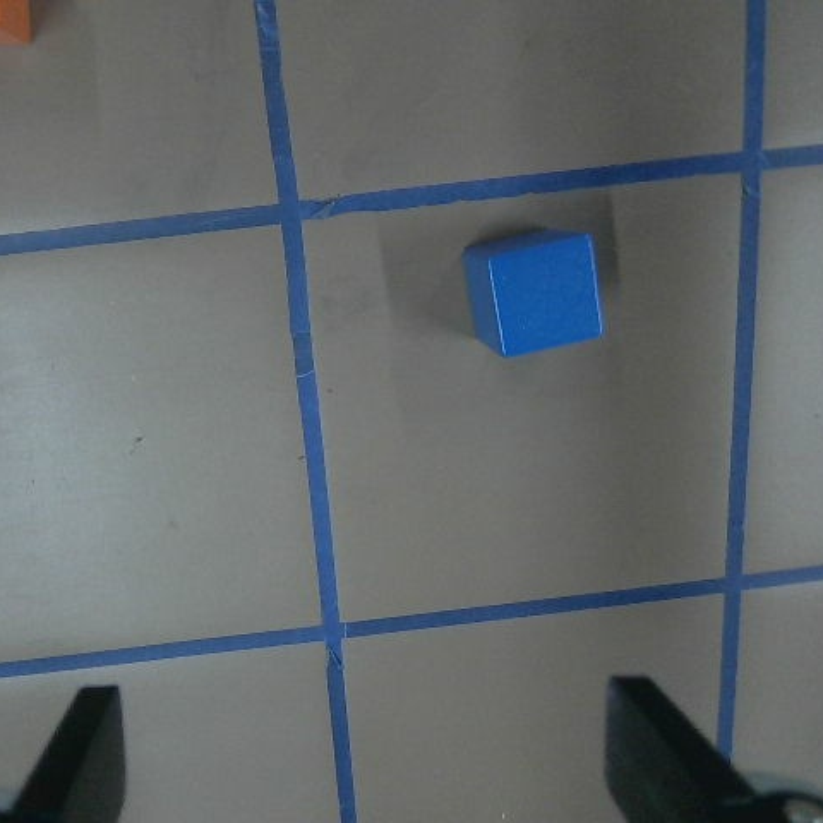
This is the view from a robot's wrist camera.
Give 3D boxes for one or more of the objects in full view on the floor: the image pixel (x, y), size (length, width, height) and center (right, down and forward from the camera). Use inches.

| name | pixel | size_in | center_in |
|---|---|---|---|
| blue cube | [539, 290] | [2.1, 2.0, 2.0] | [2.1, -2.4, 15.9] |

